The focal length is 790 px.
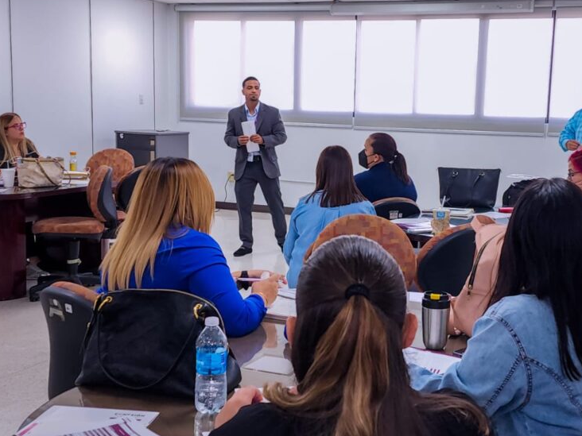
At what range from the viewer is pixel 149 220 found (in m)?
2.44

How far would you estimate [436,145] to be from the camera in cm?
993

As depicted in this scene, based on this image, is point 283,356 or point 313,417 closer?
point 313,417

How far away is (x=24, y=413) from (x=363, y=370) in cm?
308

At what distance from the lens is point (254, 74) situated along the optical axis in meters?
11.0

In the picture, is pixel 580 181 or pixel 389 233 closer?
pixel 389 233

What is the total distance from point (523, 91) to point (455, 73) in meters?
0.90

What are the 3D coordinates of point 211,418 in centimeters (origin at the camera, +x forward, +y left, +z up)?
(180, 18, -45)

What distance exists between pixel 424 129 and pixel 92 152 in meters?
4.25

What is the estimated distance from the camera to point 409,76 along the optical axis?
1009 cm

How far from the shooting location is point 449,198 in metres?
7.09

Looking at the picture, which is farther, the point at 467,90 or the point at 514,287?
the point at 467,90

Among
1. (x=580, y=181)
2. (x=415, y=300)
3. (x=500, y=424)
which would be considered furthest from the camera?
(x=580, y=181)

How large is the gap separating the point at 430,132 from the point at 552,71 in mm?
1664

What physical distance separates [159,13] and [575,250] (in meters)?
10.3

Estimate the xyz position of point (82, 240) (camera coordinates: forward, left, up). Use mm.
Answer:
(6499, 1686, -181)

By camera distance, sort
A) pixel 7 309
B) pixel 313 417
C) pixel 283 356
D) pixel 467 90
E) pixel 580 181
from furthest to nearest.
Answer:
pixel 467 90
pixel 7 309
pixel 580 181
pixel 283 356
pixel 313 417

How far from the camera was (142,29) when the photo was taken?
1094 cm

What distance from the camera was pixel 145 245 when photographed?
2.40 m

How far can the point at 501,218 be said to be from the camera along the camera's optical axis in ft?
15.6

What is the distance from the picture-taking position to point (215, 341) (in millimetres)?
1866

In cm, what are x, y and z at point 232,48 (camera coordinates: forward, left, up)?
(1109, 81, 237)

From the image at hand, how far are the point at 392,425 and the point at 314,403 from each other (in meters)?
0.12
